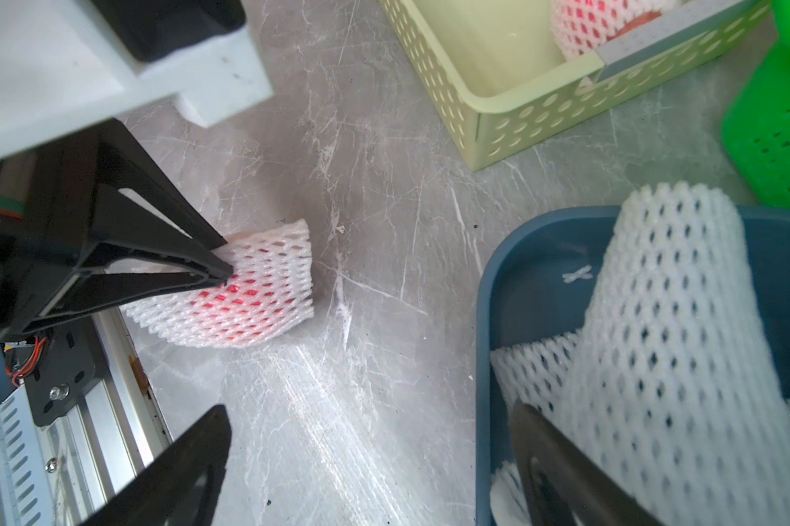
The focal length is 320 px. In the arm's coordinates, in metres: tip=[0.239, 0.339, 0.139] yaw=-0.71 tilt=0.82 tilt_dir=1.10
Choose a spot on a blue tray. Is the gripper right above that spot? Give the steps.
Blue tray: pixel (529, 308)
Spot straight below the gripper: (418, 387)
Offset right in the picture ≈ 0.074 m
Offset up in the picture ≈ 0.047 m
Picture right, in the arm's axes = (cos(yaw), sin(yaw)) = (cos(-0.71), sin(-0.71)) = (0.758, -0.652)
Picture up, in the arm's axes = (-sin(yaw), cos(yaw)) = (0.652, 0.758)
Move = offset right × picture right + offset up × picture up = 0.074 × (0.758, -0.652) + 0.047 × (0.652, 0.758) = (0.087, -0.013) m
Target = tip + move = (0.239, 0.339) + (0.087, -0.013) = (0.326, 0.326) m
Length of the move = √(0.087² + (-0.013)²) = 0.088 m
Lined up (within 0.02 m)? 0.088 ≥ 0.02, so no
